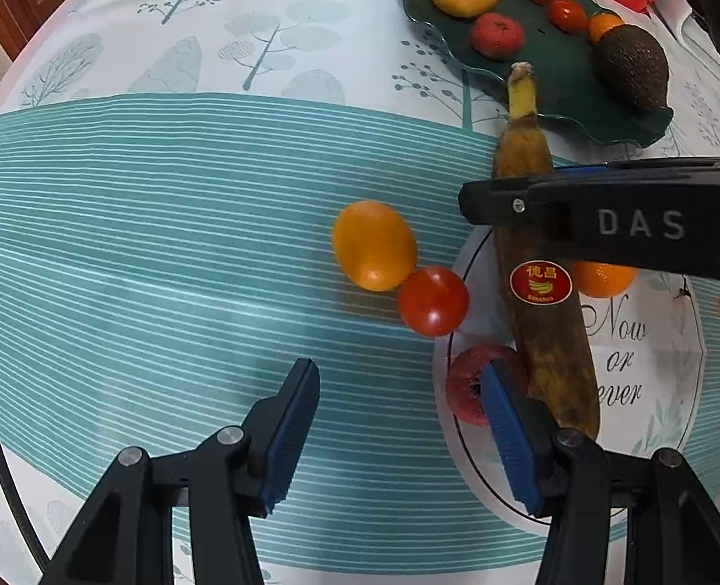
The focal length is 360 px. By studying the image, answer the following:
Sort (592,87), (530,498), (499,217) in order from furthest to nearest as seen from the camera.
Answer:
(592,87) > (499,217) > (530,498)

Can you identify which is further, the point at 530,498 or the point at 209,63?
the point at 209,63

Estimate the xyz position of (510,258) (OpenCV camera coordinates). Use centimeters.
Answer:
(6.2, -1.4, 13.9)

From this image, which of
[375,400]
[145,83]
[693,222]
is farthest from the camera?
[145,83]

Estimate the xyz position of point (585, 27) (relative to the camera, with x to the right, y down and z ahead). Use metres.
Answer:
(0.190, -0.231, 0.200)

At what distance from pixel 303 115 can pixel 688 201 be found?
6.94 inches

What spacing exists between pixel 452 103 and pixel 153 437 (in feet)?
0.768

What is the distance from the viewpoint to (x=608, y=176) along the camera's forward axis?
61 mm

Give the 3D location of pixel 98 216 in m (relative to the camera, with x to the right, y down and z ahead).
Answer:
(-0.143, -0.038, 0.153)

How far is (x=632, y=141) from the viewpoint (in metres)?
0.156

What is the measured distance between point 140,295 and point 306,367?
94 mm

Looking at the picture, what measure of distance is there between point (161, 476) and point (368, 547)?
10.6 cm

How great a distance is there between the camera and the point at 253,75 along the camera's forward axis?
6.94 inches

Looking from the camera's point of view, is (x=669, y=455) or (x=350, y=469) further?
(x=350, y=469)

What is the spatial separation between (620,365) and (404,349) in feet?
0.408

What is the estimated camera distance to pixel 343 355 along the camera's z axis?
0.149m

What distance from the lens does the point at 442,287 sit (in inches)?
5.20

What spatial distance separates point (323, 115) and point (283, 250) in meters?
0.078

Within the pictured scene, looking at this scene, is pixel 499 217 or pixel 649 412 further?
pixel 649 412

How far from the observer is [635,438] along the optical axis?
0.148 meters

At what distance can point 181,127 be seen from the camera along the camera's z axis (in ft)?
0.545

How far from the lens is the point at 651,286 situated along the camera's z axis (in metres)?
0.169

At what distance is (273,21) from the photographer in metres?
0.188
